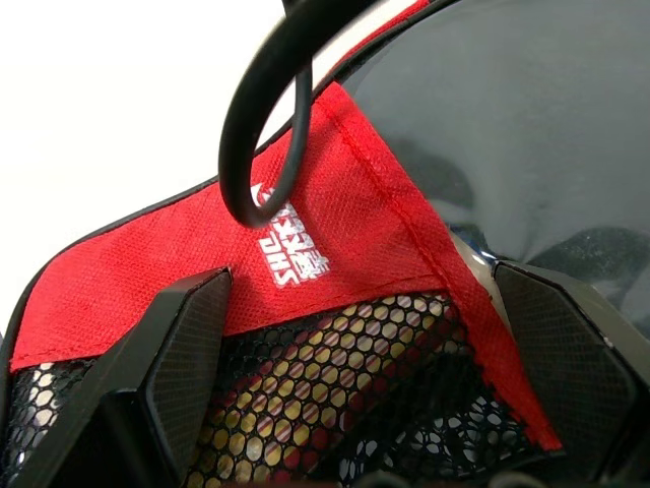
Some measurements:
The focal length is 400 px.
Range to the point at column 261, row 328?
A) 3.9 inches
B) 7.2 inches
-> A
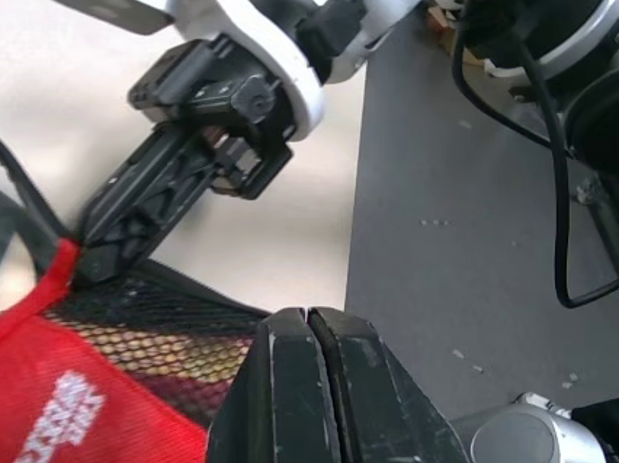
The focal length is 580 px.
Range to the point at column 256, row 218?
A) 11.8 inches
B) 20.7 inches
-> A
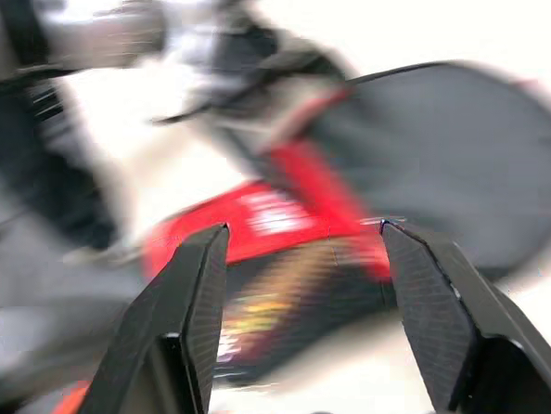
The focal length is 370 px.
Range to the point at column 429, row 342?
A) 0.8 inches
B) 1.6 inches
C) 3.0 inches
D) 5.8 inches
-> C
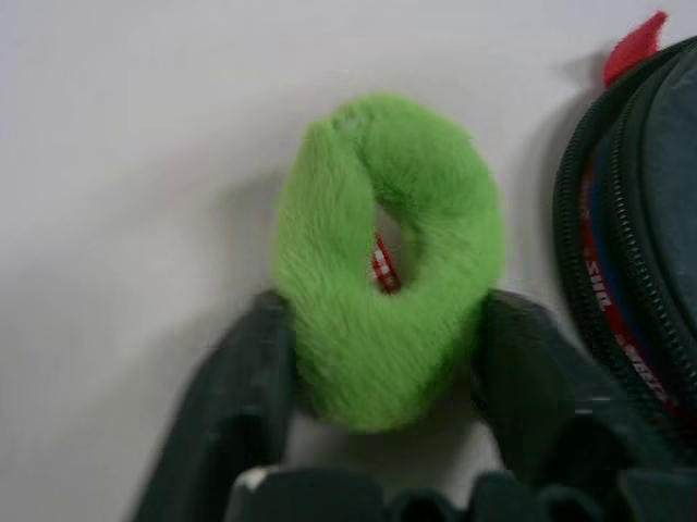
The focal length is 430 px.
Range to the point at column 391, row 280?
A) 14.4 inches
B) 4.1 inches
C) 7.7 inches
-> B
